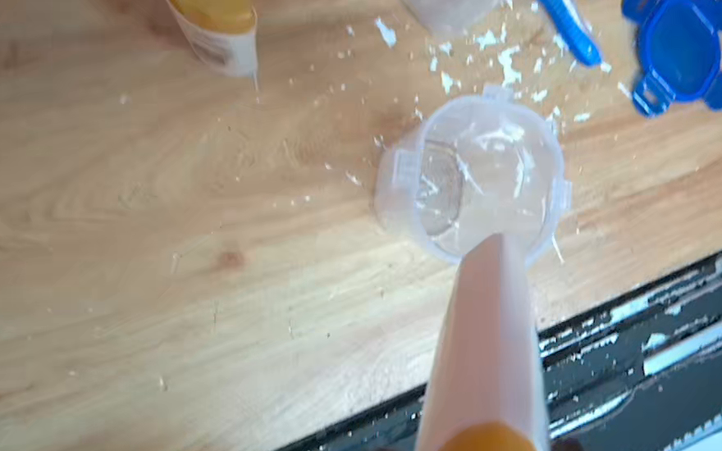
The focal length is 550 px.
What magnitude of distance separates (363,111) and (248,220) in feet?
0.33

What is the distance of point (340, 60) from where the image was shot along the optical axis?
0.38 m

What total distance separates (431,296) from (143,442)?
0.617ft

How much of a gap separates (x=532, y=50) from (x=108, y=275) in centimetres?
31.3

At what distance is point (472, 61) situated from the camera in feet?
1.28

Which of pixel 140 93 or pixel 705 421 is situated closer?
pixel 140 93

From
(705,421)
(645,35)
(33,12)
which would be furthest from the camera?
(705,421)

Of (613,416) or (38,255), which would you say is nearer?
(38,255)

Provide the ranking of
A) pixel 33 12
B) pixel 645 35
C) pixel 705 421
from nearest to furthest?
pixel 33 12, pixel 645 35, pixel 705 421

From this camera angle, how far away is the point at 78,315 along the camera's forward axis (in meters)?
0.37

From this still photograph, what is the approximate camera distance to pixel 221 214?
1.228ft

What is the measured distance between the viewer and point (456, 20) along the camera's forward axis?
1.156 feet

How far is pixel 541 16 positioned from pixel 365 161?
17.4 cm

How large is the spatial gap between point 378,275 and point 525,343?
0.909ft

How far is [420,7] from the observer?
0.36 m

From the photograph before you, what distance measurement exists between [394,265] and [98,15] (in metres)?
0.23

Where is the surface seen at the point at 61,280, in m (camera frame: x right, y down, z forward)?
(-0.163, 0.026, 0.364)

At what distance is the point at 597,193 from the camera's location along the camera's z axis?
0.41 meters

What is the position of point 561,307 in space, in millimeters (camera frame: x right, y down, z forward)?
(155, 58, 409)

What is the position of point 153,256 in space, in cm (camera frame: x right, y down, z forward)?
(-11.8, 1.4, 37.0)

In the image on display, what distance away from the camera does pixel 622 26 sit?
407 millimetres

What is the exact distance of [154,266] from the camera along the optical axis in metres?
0.37

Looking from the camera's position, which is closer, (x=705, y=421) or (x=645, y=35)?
(x=645, y=35)
